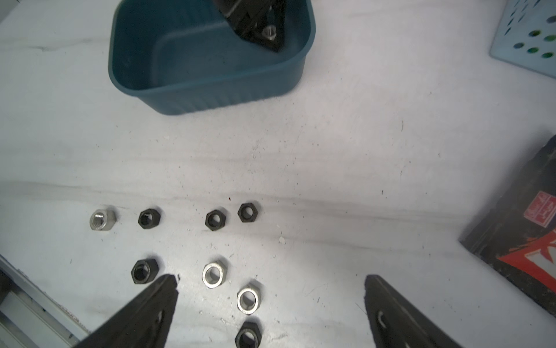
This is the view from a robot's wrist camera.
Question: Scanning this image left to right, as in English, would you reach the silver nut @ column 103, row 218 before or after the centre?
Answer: before

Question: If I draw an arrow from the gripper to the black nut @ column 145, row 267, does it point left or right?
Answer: left

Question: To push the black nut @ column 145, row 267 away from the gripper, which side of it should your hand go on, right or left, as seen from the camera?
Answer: right

